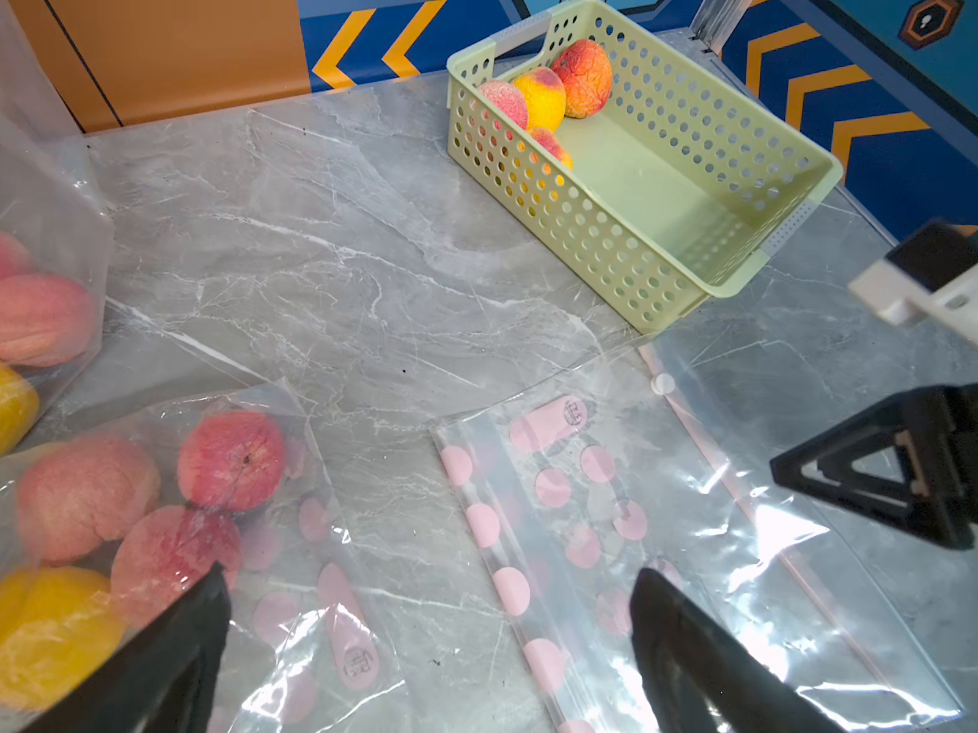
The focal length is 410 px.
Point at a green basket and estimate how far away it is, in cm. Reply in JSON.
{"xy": [693, 184], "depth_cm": 44.1}
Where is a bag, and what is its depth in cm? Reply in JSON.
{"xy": [4, 614], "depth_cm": 20.0}
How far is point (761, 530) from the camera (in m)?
0.304
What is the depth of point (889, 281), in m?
0.221
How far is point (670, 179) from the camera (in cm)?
44.2
